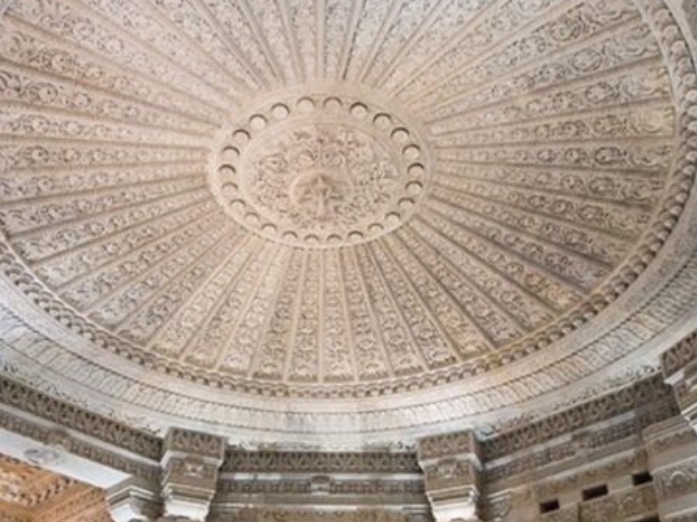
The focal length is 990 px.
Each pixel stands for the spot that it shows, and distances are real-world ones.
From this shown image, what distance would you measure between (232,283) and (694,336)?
16.6ft

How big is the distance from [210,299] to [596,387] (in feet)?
15.3

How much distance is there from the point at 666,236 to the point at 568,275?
1129 mm

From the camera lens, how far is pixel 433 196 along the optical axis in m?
10.4

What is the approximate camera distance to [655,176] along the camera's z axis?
9.78 m

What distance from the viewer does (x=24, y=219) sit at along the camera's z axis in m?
9.98

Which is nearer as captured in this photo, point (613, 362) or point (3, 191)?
point (3, 191)

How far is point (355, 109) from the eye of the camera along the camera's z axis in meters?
9.70

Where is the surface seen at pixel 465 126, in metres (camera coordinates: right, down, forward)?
(1.15, -1.33, 9.76)

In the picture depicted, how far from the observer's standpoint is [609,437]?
38.9ft

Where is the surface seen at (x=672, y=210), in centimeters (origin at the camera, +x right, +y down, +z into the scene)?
(320, -51, 990)

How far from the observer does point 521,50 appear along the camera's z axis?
913 centimetres

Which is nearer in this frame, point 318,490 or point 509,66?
point 509,66

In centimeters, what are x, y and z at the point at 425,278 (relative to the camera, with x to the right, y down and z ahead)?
(86, 20, 1118)

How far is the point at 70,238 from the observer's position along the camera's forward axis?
1026 centimetres

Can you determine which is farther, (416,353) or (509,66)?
(416,353)

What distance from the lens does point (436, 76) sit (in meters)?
9.37

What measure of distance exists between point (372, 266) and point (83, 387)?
148 inches

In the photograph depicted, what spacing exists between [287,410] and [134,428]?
6.28 feet

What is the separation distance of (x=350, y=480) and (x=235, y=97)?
5.70m

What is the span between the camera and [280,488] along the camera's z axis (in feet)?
42.3
